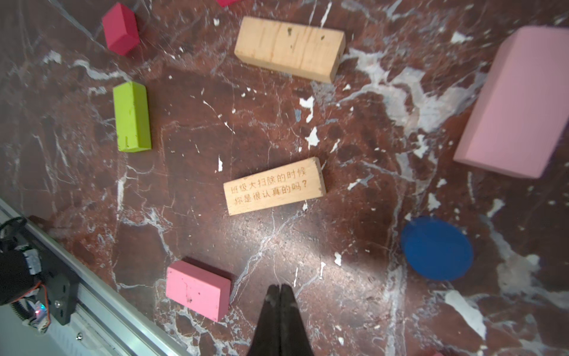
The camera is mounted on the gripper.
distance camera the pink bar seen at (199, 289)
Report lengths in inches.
6.8 inches
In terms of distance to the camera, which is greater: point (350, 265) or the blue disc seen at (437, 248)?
point (350, 265)
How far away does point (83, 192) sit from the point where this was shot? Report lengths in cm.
25.7 centimetres
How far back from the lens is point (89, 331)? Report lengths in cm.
25.9 centimetres
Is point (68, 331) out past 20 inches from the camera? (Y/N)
N
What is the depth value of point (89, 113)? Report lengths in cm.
24.5 centimetres
